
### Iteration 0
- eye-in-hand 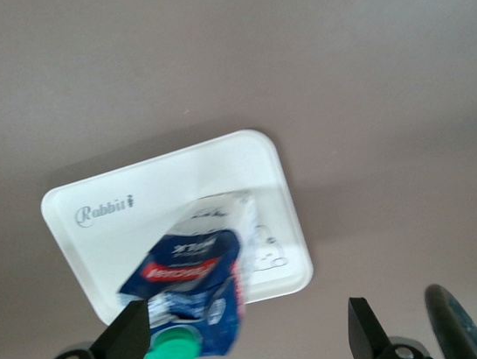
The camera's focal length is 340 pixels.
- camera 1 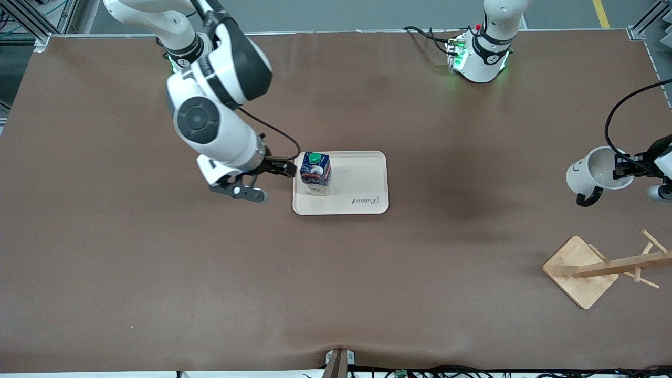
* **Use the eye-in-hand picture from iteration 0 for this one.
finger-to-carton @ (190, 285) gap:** 5.4 centimeters

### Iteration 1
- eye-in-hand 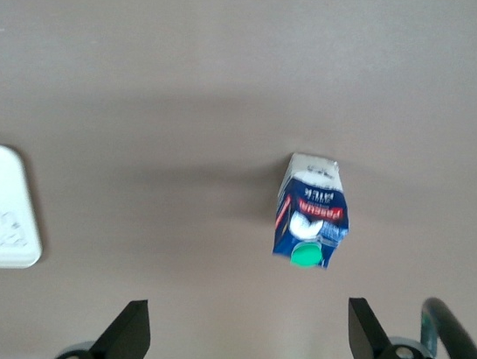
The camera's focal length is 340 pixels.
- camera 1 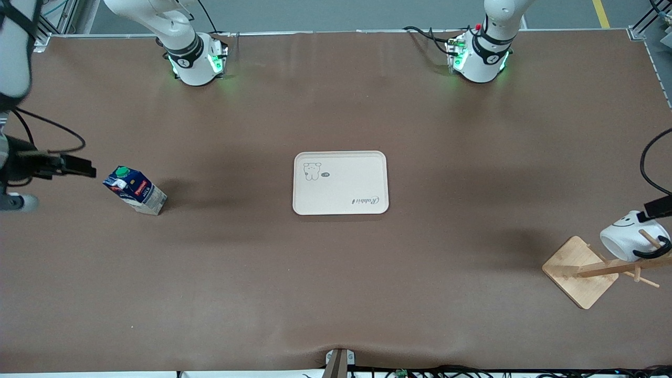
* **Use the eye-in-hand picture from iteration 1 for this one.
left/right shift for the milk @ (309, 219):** right 5.4 centimeters
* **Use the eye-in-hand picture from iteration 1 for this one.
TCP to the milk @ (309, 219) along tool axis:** 20.0 centimeters
